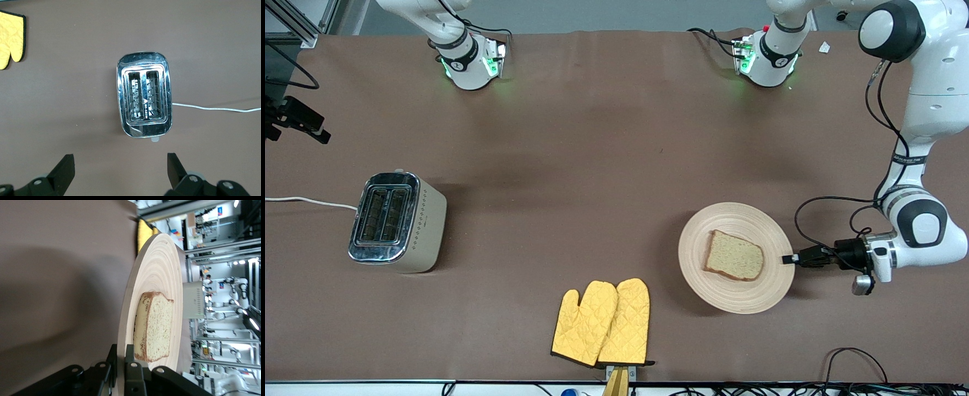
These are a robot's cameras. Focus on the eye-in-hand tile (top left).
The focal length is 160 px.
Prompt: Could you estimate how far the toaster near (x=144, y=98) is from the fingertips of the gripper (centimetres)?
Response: 30.4 centimetres

